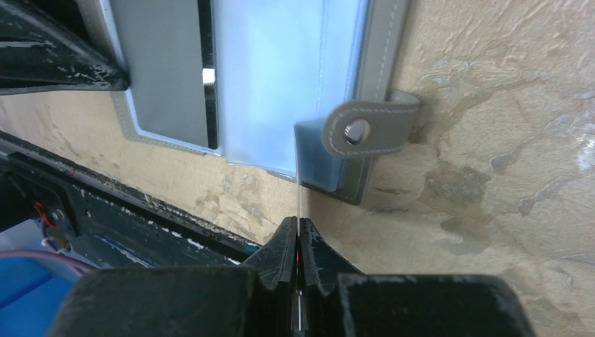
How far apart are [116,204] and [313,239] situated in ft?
0.897

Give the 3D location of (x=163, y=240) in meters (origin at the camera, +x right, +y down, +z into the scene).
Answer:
(-0.132, 0.064, 0.285)

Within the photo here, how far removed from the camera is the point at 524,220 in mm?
125

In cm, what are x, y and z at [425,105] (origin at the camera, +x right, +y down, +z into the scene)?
(5.0, -2.7, 12.4)

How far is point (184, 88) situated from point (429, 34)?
119mm

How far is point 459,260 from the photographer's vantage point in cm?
14.8

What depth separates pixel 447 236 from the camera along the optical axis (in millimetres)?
145

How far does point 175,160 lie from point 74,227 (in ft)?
0.813

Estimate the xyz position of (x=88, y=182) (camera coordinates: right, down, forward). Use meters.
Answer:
(-0.231, 0.010, 0.324)

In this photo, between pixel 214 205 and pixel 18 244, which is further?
pixel 18 244

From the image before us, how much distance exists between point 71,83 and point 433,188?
0.189 metres

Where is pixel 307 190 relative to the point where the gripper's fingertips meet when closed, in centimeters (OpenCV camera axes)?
(0.4, -1.6, 2.7)

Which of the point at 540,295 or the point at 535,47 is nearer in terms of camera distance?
the point at 535,47

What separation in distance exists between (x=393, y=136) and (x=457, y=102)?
0.028 meters

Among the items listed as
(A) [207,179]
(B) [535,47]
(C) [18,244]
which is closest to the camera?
(B) [535,47]

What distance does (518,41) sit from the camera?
101 millimetres

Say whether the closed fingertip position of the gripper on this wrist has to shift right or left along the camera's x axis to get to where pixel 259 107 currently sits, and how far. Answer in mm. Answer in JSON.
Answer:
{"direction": "left", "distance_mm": 20}

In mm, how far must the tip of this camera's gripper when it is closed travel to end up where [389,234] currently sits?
50

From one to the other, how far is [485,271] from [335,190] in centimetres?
8.1

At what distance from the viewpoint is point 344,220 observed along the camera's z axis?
6.77 inches

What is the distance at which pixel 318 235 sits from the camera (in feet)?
0.372

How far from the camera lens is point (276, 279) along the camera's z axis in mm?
73

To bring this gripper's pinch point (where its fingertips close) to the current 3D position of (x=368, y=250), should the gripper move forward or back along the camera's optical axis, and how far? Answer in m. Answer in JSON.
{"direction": "forward", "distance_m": 0.025}

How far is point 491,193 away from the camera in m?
0.126

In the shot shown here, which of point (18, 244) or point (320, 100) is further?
point (18, 244)

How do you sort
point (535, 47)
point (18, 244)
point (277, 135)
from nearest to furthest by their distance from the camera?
1. point (535, 47)
2. point (277, 135)
3. point (18, 244)

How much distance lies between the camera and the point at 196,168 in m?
0.217
